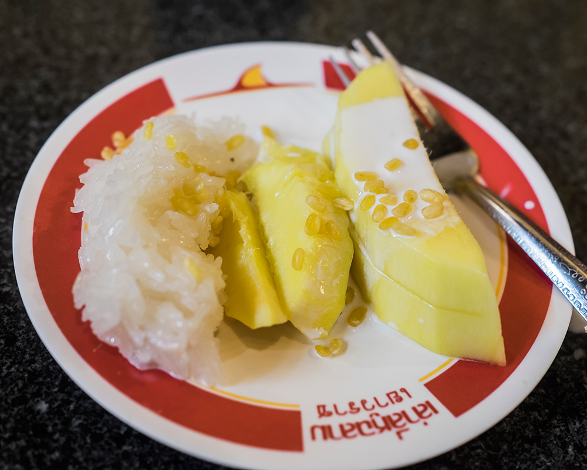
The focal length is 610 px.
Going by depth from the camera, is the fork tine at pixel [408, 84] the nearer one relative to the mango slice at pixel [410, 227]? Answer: No.
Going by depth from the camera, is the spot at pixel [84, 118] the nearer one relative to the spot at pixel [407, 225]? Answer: No.
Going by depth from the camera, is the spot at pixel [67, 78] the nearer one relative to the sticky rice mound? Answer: No.
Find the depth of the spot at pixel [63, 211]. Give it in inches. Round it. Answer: 7
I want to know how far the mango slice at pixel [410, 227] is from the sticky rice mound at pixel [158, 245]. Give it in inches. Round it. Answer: 3
